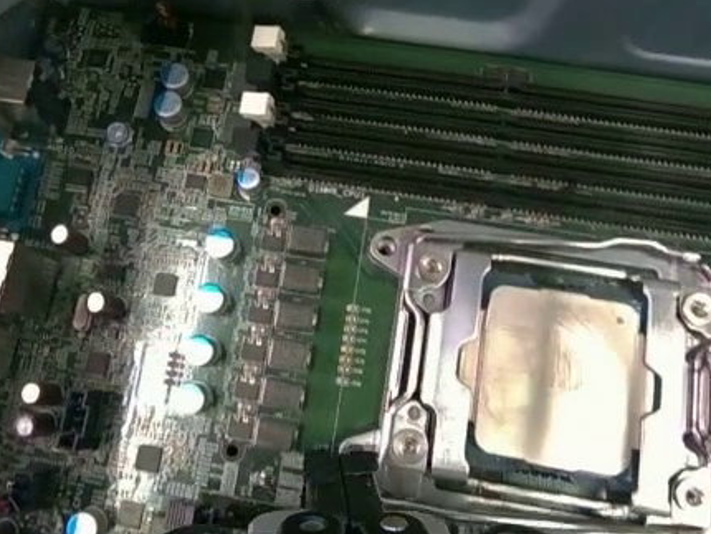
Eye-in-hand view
the point at <701, 27> camera distance ... 6.8in.
distance camera to the point at <468, 98> ... 7.4in.
estimated 3D distance, the point at <500, 321> to the point at <313, 442> ... 2.3in.
distance between the point at <200, 475> and the point at <468, 98> ... 5.0in.
line length the point at <212, 334> to the point at <447, 156> ... 3.2in.
the point at <212, 334> distance from lens ... 7.0in.
sensor-to-point at <447, 156> distance ... 7.3in.
range to the point at <500, 321> ... 6.9in.
